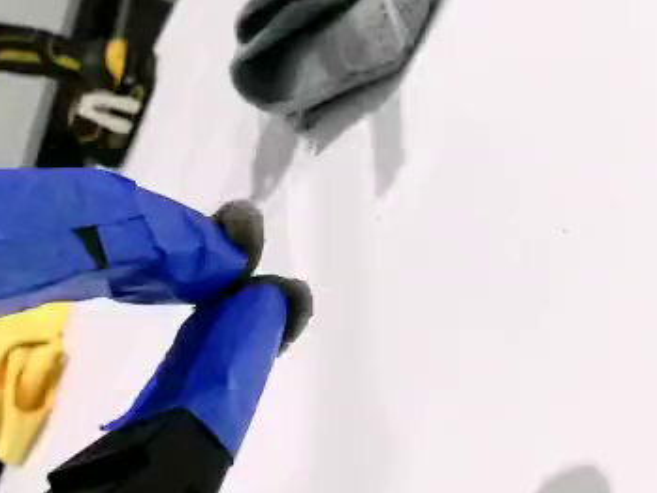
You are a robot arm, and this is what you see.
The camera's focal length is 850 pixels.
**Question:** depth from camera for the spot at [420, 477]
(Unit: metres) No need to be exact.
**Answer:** 0.21 metres, roughly.

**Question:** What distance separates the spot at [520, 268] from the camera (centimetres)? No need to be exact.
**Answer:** Looks like 20 centimetres.

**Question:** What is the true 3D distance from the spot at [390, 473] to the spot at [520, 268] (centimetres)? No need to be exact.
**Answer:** The distance is about 7 centimetres.

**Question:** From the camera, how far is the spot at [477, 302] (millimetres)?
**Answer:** I'd say 212 millimetres.

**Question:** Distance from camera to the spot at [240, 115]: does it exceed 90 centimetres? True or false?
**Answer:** false

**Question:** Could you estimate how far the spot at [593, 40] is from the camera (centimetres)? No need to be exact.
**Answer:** 20 centimetres.

